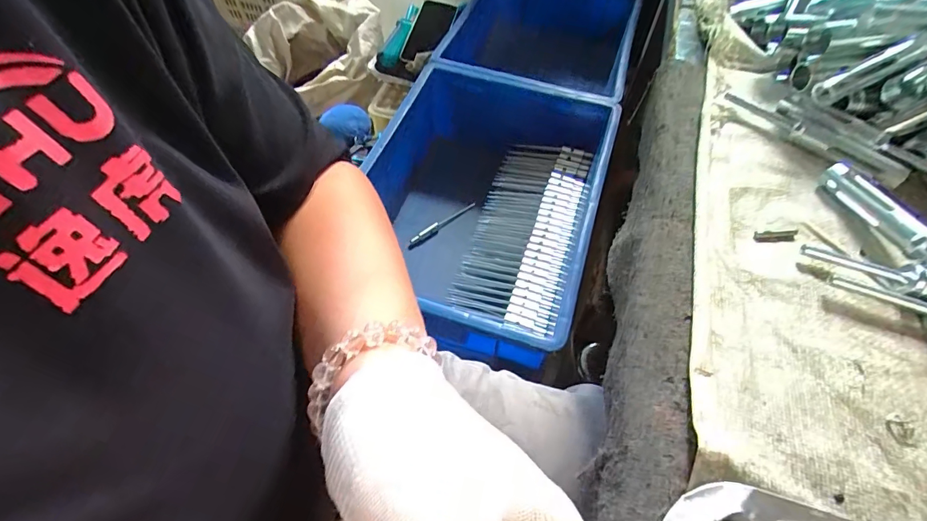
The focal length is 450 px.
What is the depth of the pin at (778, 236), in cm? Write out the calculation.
Edges: (753, 236), (796, 235)
Real size ≈ 2.9 cm
Size in the image = √((796 − 753)² + (236 − 235)²) = 43 px
Distance = focal length × real size ÷ size in the image = 450 × 2.9 ÷ 43 = 30.3 cm
